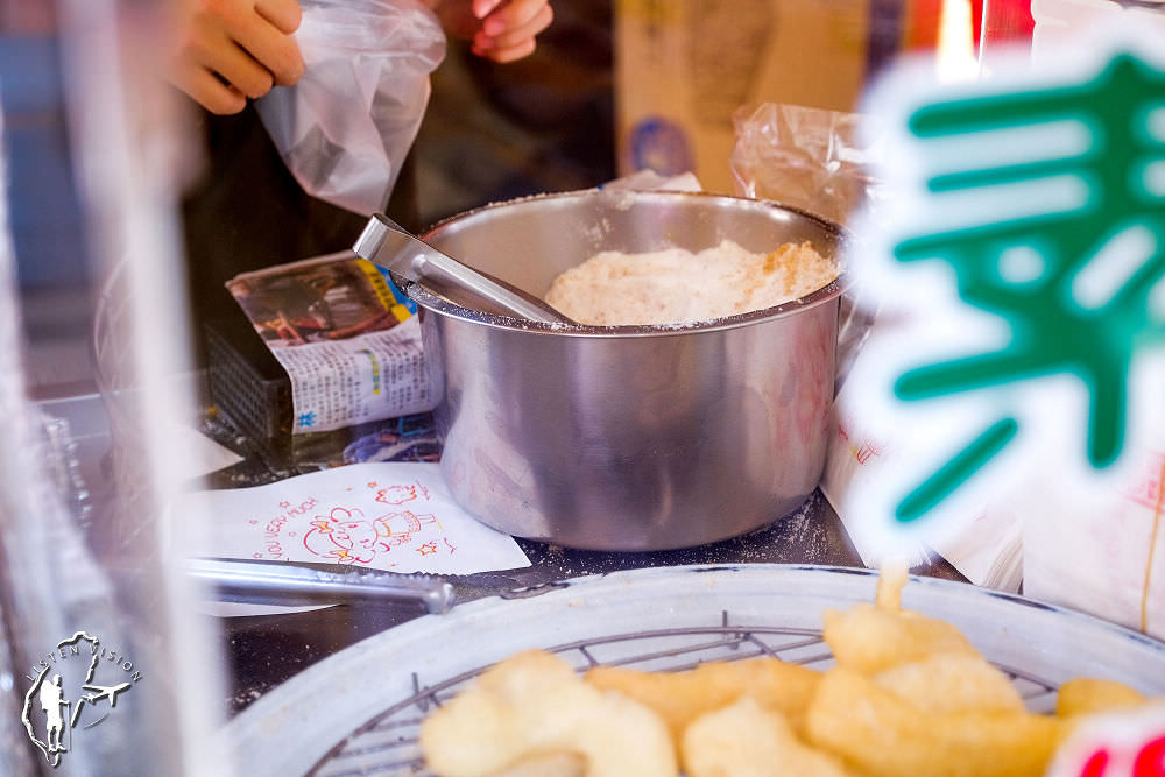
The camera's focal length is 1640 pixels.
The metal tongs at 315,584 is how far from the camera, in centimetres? 84.1 centimetres.
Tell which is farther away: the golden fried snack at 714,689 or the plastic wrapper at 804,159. the plastic wrapper
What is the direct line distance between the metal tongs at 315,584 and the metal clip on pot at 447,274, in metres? I get 0.211 metres.
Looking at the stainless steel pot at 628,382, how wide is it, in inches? 8.8 inches or so.
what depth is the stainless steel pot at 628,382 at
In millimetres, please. The stainless steel pot at 628,382 sits about 870 millimetres away.
